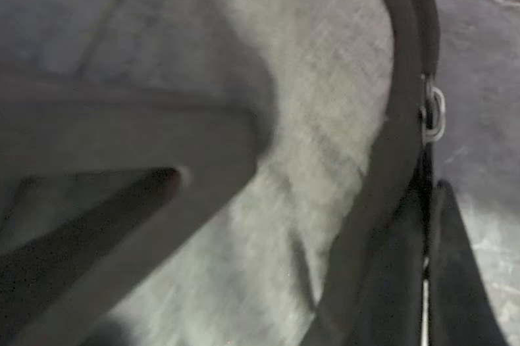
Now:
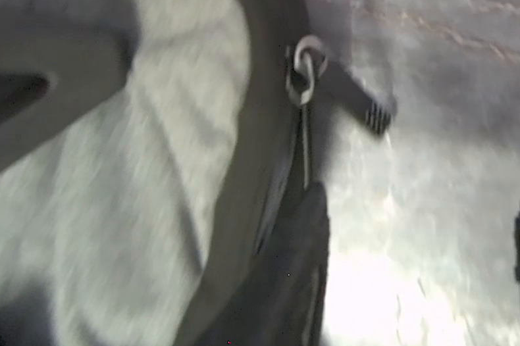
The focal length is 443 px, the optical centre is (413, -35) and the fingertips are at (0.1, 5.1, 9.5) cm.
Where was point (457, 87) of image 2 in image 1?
[498, 53]
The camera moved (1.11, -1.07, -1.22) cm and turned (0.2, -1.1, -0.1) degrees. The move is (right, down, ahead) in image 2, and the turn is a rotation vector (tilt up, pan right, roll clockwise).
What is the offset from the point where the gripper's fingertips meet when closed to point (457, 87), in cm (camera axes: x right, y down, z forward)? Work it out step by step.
Same point in image 1: (498, 53)
Lens distortion: small
With the camera's turn undone = (498, 53) rotated by (-0.2, 1.1, 0.1) degrees = (507, 55)
Disparity in x = 507 - 457 = 50 px
Pixels from centre = 507 - 413 = 94 px
Depth = (focal length * move right - pixels from centre * move ahead) / disparity = (443 * 1.11 - 94 * (-1.22)) / 50 = (491.73 - (-114.68)) / 50 = 606.41 / 50 = 12.1 cm
Right of the camera ≈ 1.2 cm
Down from the camera ≈ 3.1 cm
From the fingertips = (right, down, depth) - fingertips = (1.2, 3.1, 12.1) - (0.1, 5.1, 9.5) = (1.1, -2.0, 2.6) cm
Between the fingers? no
